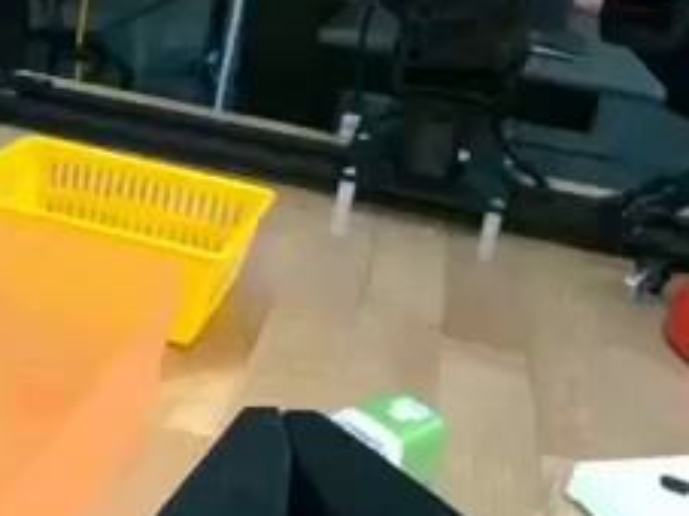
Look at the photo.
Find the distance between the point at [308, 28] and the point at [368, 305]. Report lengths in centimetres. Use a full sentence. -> The estimated distance from the point at [368, 305] to the point at [308, 28] is 55.3 cm.
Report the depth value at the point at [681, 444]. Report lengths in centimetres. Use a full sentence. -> The point at [681, 444] lies at roughly 49.8 cm from the camera.
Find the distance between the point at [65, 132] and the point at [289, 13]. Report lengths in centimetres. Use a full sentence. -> The segment joining the point at [65, 132] and the point at [289, 13] has a length of 37.2 cm.
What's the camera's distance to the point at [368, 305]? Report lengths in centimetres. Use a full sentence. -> The z-distance from the camera to the point at [368, 305] is 57.3 cm.
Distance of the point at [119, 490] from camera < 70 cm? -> Yes
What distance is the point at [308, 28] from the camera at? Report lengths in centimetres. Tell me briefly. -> The depth at the point at [308, 28] is 105.3 cm.
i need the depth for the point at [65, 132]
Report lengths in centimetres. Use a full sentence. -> The point at [65, 132] lies at roughly 75.3 cm from the camera.
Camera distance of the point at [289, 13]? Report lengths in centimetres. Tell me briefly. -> The depth of the point at [289, 13] is 105.0 cm.
